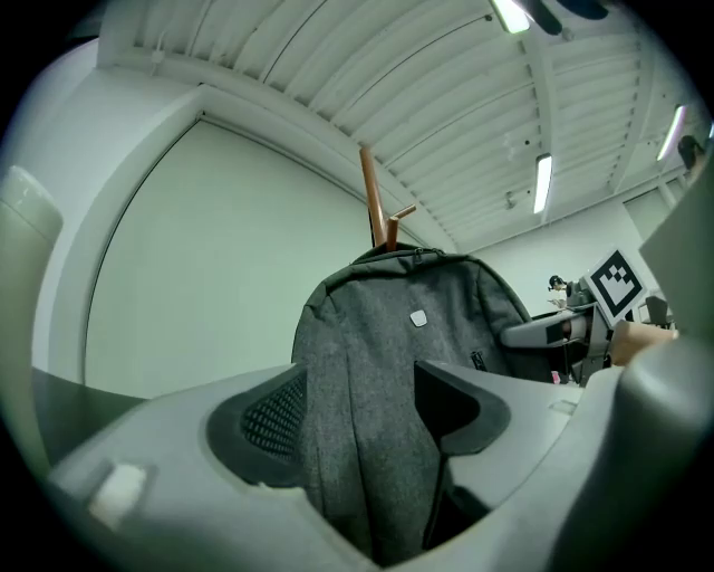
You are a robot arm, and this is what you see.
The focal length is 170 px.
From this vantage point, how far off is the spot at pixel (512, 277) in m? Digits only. 2.77
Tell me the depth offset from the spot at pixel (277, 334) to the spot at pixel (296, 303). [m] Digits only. 0.12
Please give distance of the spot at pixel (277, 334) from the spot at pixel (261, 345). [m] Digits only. 0.09
